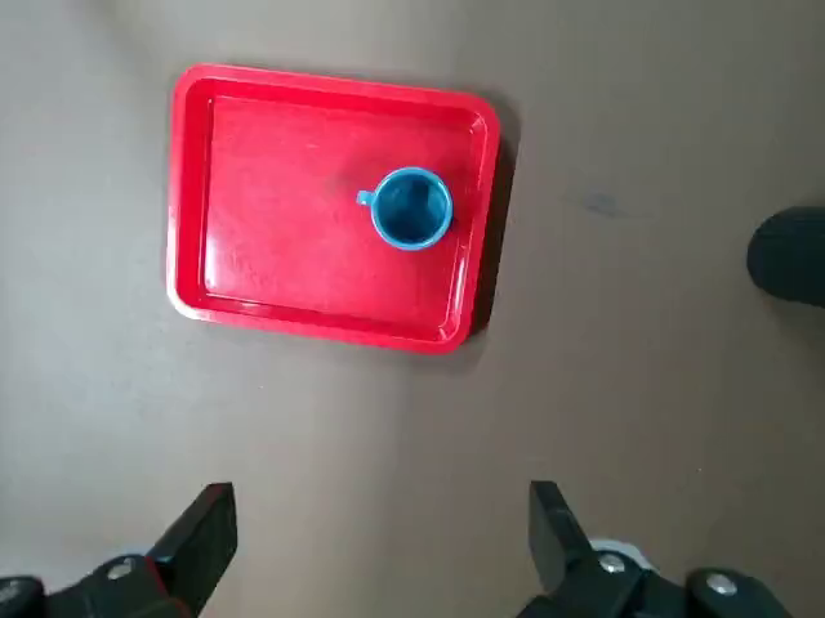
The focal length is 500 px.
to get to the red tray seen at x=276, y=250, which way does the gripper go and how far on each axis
left: 5.8 in, up: 3.0 in and forward: 16.2 in
